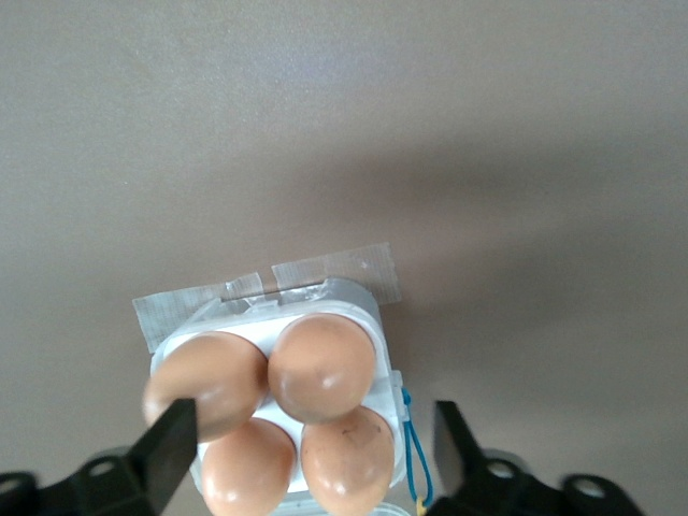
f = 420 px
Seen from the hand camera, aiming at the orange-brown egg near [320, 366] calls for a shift up.
